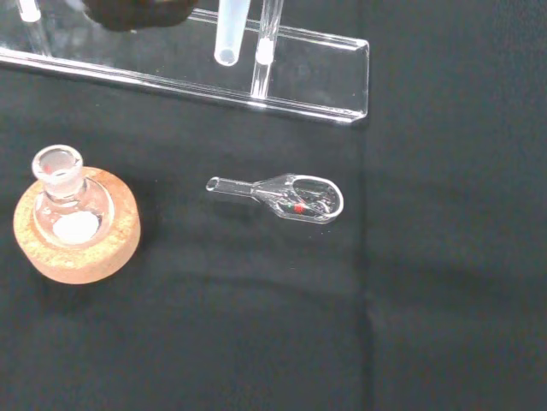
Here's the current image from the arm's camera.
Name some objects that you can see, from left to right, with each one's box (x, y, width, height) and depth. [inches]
1. clear acrylic rack: [0, 0, 369, 124], 19.4 in
2. cork ring stand: [14, 167, 126, 117], 13.6 in
3. round-bottom glass flask: [32, 145, 83, 102], 13.5 in
4. glass weighing funnel: [206, 174, 138, 50], 16.3 in

